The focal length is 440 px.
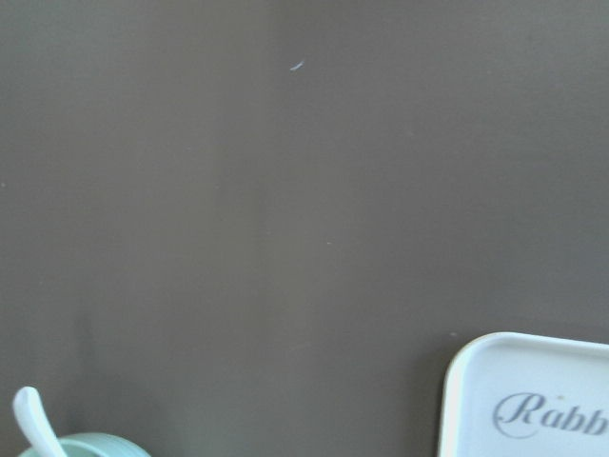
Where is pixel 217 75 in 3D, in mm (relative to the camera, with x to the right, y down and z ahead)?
(-65, -112, 324)

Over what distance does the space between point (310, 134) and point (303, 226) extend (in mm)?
63

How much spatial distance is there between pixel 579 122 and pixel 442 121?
0.077 m

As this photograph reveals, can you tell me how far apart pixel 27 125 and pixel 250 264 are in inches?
9.45

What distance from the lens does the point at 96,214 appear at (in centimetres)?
35.2

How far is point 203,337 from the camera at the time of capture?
12.59 inches

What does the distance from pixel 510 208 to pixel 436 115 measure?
0.240ft

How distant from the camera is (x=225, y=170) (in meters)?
0.319

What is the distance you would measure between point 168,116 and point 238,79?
62 mm

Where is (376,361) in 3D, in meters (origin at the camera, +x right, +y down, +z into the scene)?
(0.045, 0.086, 0.283)

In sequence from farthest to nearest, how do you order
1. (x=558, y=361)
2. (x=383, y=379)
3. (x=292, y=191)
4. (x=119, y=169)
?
1. (x=119, y=169)
2. (x=292, y=191)
3. (x=383, y=379)
4. (x=558, y=361)

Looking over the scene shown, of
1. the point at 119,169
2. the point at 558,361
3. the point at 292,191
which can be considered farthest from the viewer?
the point at 119,169

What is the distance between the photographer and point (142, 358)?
33.4 centimetres

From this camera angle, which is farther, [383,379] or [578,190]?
[383,379]

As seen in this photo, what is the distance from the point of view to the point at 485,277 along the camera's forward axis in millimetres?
266

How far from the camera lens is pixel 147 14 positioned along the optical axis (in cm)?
34.5

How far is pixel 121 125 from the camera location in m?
0.348

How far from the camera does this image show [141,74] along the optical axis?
34.4 centimetres

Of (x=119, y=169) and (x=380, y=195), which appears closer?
(x=380, y=195)

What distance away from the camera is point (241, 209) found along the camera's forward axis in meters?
0.315

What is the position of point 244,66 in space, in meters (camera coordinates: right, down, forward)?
(-0.045, -0.116, 0.318)

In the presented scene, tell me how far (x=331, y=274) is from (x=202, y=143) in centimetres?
13.7

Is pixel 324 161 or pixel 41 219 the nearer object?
pixel 324 161
